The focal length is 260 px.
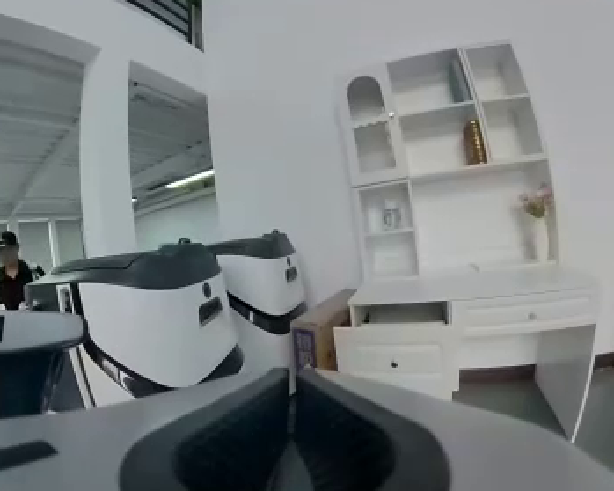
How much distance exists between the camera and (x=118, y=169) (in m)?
1.270

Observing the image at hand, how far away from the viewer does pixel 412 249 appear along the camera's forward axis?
1.524 meters

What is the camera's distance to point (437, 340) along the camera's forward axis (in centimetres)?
73.9

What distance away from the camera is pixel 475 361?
1432 millimetres

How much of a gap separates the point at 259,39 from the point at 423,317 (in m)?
2.275

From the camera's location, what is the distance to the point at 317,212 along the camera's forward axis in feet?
5.639

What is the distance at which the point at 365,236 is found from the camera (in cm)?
139.9

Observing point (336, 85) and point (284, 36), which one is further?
point (284, 36)

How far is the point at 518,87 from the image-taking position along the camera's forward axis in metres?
1.054

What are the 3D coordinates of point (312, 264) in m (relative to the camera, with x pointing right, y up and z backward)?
(0.036, -0.130, -1.769)

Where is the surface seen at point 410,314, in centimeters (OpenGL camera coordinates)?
(55.2, -36.6, -135.5)

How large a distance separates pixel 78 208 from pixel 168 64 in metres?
4.984

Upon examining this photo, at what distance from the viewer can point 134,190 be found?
4.666 metres

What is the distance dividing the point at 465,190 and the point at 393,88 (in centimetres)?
75.4

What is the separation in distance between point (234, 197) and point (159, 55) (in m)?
1.265

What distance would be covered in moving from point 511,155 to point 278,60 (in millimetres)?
1674

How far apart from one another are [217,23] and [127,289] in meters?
2.515

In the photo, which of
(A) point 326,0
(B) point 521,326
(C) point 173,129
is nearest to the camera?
(B) point 521,326

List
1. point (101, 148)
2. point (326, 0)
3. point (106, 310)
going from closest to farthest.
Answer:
point (106, 310), point (101, 148), point (326, 0)

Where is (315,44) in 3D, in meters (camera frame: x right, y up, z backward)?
(0.079, 1.413, -1.596)

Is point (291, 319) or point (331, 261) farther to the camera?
point (331, 261)

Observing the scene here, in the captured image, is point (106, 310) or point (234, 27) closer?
point (106, 310)

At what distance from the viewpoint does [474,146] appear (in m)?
1.169
